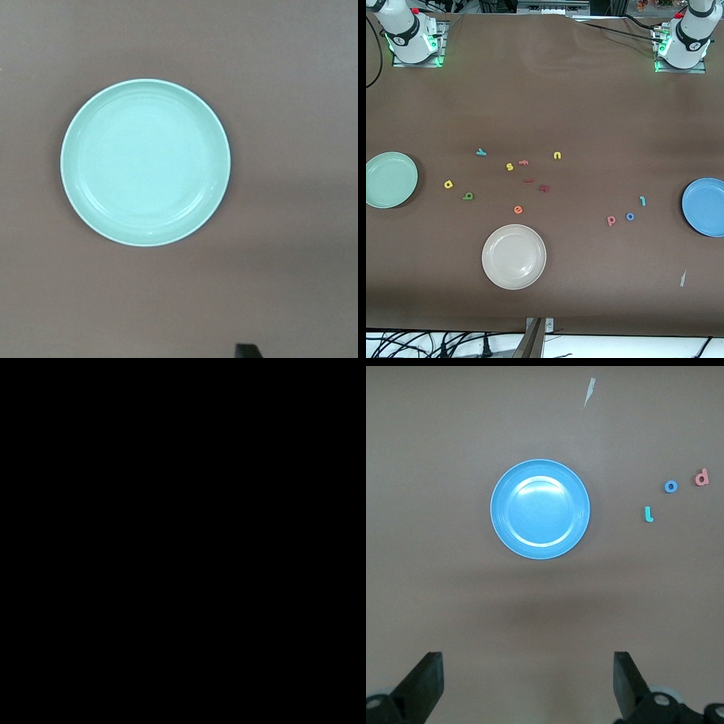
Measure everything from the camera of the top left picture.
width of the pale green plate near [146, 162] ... 7.9 inches.
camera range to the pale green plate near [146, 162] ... 20.3 inches.
